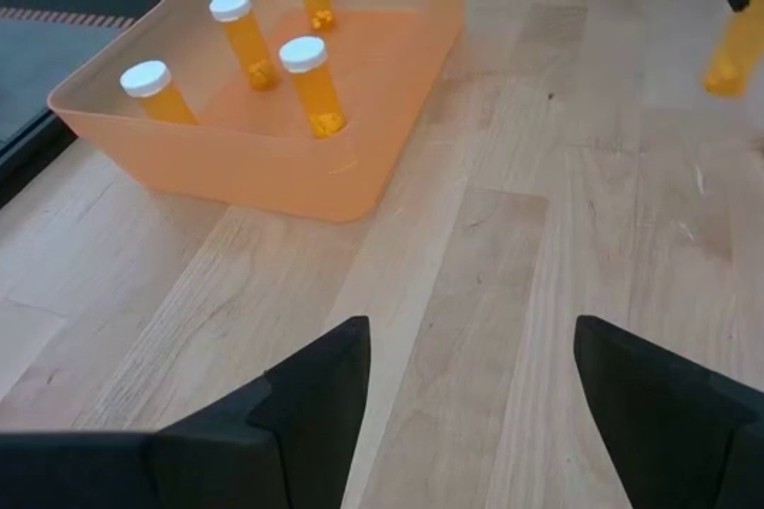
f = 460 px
Which of the two, the orange bin seen at (249,160) or the white cap seen at (303,51), is closer to the gripper's fingertips right now?
orange bin

in this photo, which way does the narrower bottle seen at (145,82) have to slide to end up at the white cap seen at (303,51): right or left?
right

Measured from the orange bin seen at (249,160), is the narrower bottle up or down in the camera frame?
up

